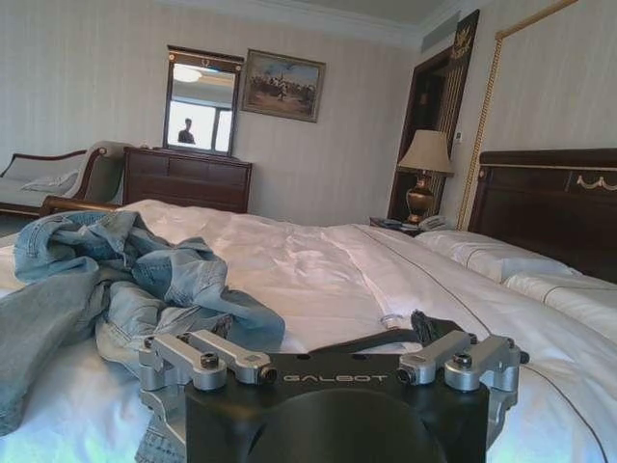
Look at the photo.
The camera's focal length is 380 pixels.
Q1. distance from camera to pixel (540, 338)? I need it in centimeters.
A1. Roughly 80.5 cm

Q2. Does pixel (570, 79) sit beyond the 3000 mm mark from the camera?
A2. No

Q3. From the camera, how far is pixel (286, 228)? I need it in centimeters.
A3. Roughly 203.5 cm

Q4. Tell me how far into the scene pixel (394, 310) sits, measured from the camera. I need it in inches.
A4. Roughly 37.6 in

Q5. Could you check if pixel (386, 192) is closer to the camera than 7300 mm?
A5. Yes

